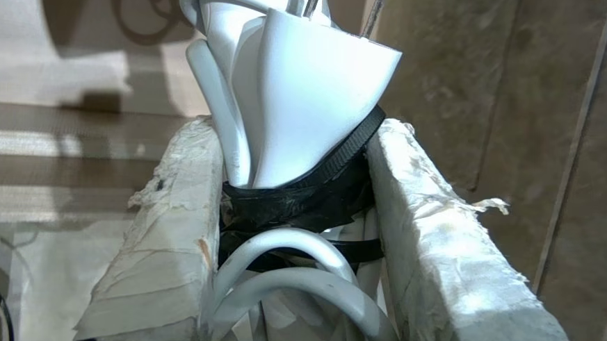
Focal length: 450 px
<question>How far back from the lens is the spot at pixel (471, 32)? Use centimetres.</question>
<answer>44.6 cm</answer>
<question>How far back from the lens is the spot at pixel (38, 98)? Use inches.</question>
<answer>15.4 in</answer>
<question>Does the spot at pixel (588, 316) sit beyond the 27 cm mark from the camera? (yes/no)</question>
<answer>yes</answer>
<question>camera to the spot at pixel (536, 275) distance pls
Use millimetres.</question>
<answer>391 mm</answer>
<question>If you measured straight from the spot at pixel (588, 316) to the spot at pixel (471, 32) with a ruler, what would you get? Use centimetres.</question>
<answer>26.4 cm</answer>
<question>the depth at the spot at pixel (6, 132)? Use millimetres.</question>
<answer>333 mm</answer>
